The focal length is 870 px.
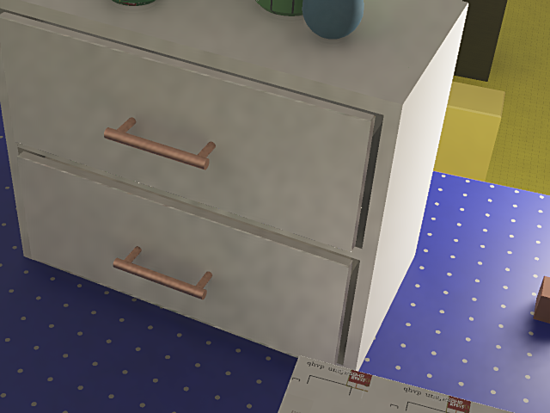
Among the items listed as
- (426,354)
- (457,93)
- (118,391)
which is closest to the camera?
(118,391)

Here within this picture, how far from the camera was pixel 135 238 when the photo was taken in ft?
3.086

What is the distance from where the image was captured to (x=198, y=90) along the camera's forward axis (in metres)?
0.793

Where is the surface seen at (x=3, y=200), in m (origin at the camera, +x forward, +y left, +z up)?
(1.142, 0.355, 0.007)

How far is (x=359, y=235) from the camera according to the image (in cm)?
84.9

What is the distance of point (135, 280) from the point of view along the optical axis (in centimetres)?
97.9

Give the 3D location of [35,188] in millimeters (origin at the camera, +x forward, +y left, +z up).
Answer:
(962, 264, 20)

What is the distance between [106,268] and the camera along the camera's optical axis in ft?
3.242

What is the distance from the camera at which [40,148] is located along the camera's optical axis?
923 millimetres

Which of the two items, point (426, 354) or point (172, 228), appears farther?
point (426, 354)

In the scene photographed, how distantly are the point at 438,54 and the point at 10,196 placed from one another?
615 millimetres

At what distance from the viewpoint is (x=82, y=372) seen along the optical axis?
92.4 centimetres

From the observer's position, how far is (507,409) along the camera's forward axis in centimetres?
92.0

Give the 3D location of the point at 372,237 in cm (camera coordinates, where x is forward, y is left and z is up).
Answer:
(81.9, -9.2, -2.9)

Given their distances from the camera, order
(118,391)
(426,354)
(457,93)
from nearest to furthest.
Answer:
(118,391)
(426,354)
(457,93)

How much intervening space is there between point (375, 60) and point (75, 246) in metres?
0.418

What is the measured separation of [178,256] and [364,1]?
329 mm

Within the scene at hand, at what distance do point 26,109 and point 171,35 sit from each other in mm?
199

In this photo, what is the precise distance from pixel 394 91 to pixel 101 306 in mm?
450

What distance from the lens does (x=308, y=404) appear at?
550 millimetres

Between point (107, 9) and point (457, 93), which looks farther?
point (457, 93)

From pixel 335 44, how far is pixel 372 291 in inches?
9.77

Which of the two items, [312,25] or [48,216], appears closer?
[312,25]
